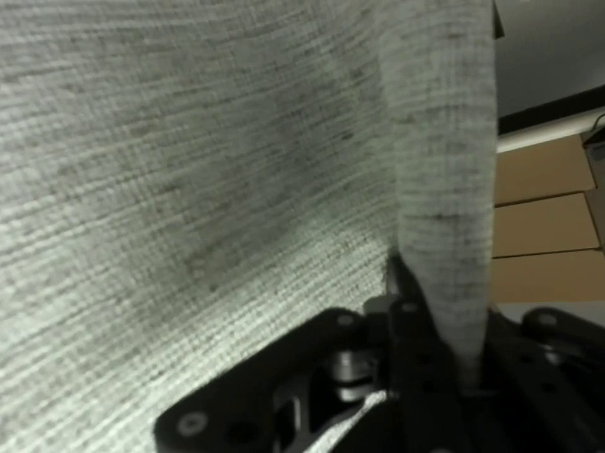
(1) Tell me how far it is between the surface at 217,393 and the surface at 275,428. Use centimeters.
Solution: 1.4 cm.
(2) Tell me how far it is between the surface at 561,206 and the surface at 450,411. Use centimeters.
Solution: 109.9 cm.
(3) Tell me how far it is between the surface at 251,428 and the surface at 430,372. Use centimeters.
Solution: 3.7 cm.
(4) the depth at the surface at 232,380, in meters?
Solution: 0.098 m.
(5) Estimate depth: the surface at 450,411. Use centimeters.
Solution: 8.0 cm.
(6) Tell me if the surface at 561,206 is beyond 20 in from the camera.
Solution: Yes.
